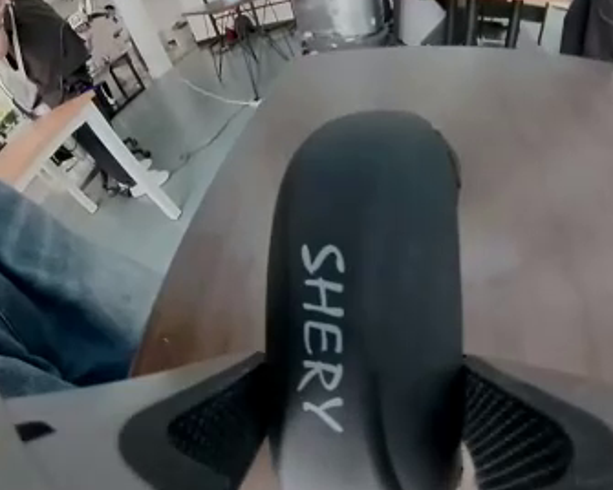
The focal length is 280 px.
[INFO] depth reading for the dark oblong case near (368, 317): 2.7 in.
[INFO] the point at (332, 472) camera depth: 2.6 in.
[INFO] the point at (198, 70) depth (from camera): 119.3 in.
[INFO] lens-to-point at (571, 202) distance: 6.2 in.
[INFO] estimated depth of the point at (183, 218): 58.1 in.
